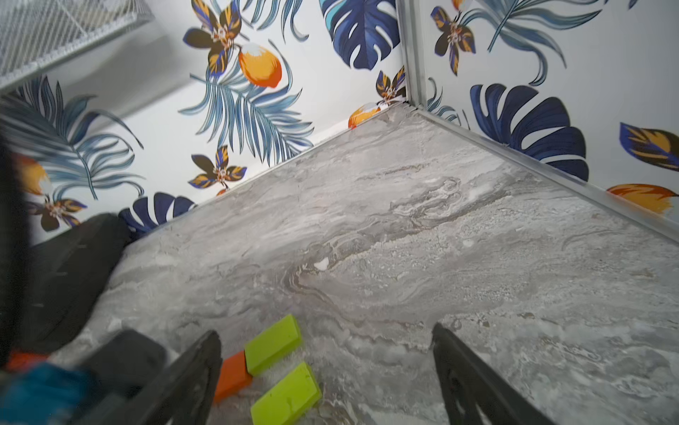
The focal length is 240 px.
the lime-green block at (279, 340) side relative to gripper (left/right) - left
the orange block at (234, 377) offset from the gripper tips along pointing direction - 8.4 cm
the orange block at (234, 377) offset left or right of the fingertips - 9.9 cm to the left
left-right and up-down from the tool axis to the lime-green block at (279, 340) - 5.5 cm to the left; 14.7 cm down
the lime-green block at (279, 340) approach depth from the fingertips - 10.8 cm
